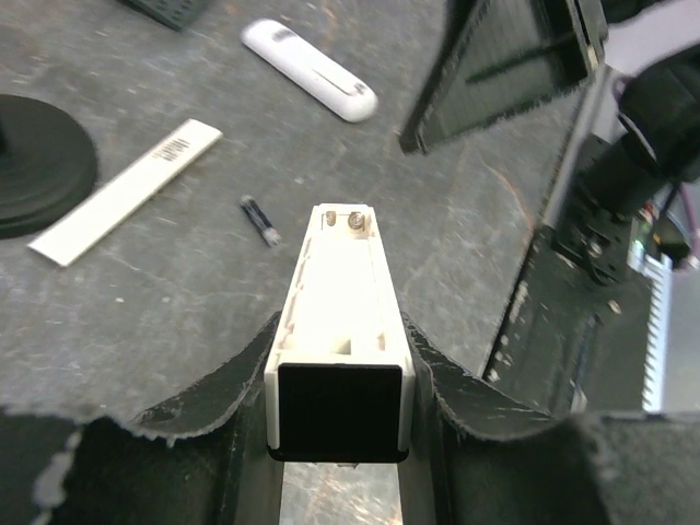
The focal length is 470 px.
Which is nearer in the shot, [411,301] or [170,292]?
[170,292]

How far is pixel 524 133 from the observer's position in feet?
1.658

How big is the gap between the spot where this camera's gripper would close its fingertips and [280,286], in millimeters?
173

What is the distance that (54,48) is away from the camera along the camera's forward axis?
37.8 centimetres

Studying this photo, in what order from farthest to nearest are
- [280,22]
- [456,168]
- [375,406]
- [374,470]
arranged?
[280,22] > [456,168] > [374,470] > [375,406]

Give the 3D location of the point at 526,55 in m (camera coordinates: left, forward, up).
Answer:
(-0.081, 0.216, 0.095)

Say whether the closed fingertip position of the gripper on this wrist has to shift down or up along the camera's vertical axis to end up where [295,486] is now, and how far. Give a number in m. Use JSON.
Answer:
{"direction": "down", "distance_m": 0.100}

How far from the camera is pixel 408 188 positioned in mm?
405

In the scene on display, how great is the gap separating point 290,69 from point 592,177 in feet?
0.983

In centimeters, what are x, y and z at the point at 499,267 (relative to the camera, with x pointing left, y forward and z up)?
(-12.1, 38.3, -0.4)

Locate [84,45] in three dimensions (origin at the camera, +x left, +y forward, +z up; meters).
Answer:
(0.222, 0.390, 0.182)

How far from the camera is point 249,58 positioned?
0.442 meters

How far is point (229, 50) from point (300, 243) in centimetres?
22.4

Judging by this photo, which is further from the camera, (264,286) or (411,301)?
(411,301)

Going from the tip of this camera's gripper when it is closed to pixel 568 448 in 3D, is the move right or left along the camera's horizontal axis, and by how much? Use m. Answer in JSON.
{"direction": "right", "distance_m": 0.021}

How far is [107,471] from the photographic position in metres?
0.040

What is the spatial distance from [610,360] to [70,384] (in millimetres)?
364

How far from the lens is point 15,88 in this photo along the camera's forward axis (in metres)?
0.345

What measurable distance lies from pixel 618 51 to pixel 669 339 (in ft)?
1.481

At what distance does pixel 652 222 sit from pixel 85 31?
0.559m

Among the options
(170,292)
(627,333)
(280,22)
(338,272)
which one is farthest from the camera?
(280,22)

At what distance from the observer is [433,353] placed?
4.25 inches

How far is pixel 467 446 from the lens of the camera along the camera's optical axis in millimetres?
59

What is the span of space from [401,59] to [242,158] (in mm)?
249

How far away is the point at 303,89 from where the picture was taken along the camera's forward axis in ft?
1.439

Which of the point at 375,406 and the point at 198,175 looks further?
the point at 198,175

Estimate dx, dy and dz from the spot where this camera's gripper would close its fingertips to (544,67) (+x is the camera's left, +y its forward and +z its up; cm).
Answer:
(-9.3, 6.8, 11.0)
